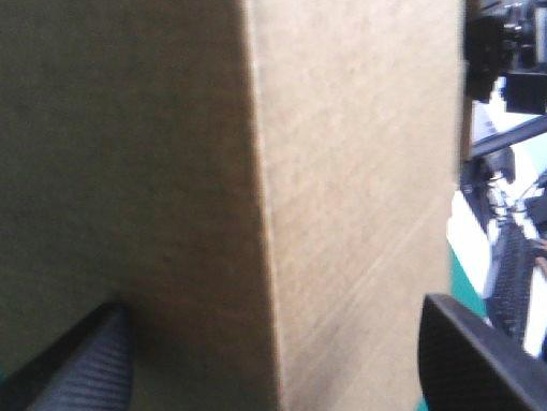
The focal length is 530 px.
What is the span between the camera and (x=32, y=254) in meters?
0.131

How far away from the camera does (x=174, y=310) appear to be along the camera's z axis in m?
0.114

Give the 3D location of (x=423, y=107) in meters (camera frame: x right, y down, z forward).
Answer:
(0.047, -0.031, 0.168)

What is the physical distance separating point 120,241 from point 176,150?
0.029 meters

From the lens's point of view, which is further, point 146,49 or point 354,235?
point 354,235

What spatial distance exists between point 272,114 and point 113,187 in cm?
3.8

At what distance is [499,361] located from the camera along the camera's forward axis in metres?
0.087

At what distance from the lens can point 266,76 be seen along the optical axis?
8.9 cm

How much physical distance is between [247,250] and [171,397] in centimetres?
5.3

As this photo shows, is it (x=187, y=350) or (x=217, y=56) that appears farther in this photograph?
(x=187, y=350)

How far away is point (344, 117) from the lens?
0.118 m

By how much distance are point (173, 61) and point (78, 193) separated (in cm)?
4.1

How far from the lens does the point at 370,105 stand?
0.130 metres

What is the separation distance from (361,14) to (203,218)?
0.059m

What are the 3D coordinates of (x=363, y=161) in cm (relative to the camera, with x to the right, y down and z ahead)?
(2.2, -1.1, 13.1)

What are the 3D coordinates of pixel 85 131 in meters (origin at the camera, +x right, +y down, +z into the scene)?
(-0.037, -0.015, 0.104)

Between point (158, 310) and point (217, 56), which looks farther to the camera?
point (158, 310)

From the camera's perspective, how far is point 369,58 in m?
0.125

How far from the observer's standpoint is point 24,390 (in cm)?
8.2

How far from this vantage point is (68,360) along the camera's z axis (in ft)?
0.299

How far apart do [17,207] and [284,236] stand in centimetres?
6.7
